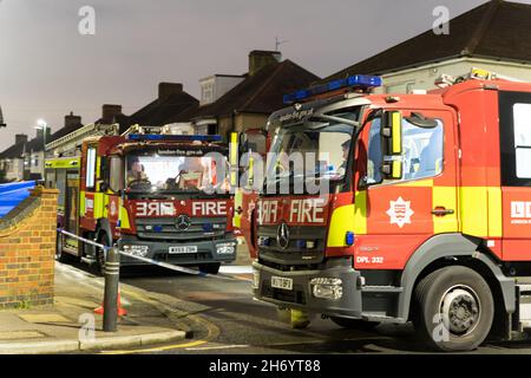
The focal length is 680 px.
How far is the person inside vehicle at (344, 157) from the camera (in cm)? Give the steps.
Endpoints: (347, 139), (341, 175)
True size ≈ 38.5 cm
Size in pixels = √((347 - 341)² + (175 - 139)²) = 36 px
Depth = focal length · true size / size in pixels = 680 · 38.5 / 36 = 727.2 cm
